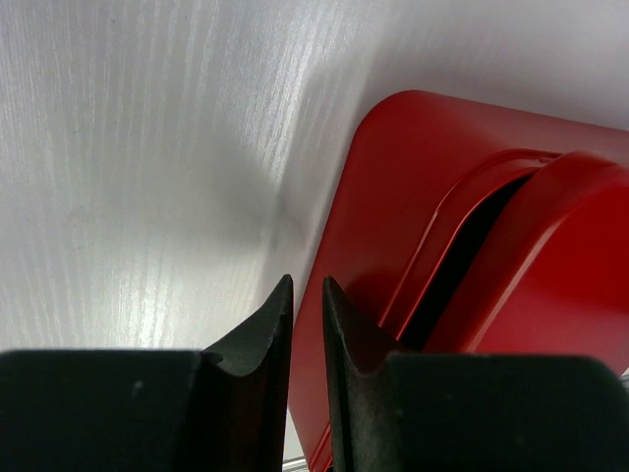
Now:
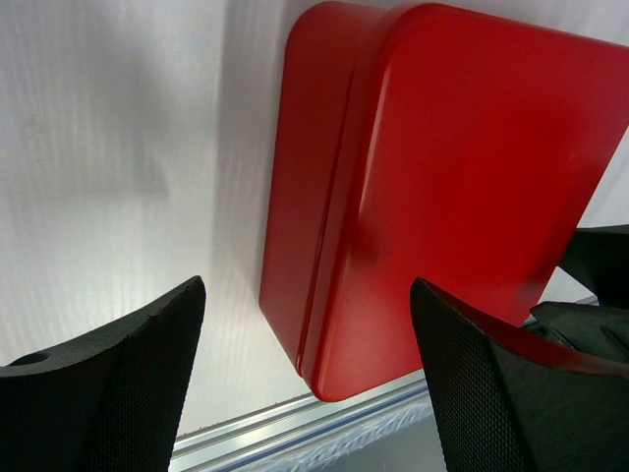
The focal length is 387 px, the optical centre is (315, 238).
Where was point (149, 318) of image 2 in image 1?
on the gripper
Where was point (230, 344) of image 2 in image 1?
hidden
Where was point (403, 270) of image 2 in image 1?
hidden
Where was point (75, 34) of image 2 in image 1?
[136, 130]
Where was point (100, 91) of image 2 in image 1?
[154, 184]
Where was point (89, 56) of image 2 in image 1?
[148, 151]
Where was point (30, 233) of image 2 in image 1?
[62, 312]
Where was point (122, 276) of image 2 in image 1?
hidden
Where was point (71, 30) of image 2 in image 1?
[132, 126]
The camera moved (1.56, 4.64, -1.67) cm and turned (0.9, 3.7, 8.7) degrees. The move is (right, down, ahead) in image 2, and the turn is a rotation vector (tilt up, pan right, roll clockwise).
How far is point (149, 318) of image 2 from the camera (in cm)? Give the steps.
In image 1: it moves with the camera, so can't triangulate
Estimated depth ≈ 9.9 cm
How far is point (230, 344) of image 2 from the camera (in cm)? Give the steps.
In image 1: hidden, so can't triangulate
Estimated depth ≈ 24.4 cm
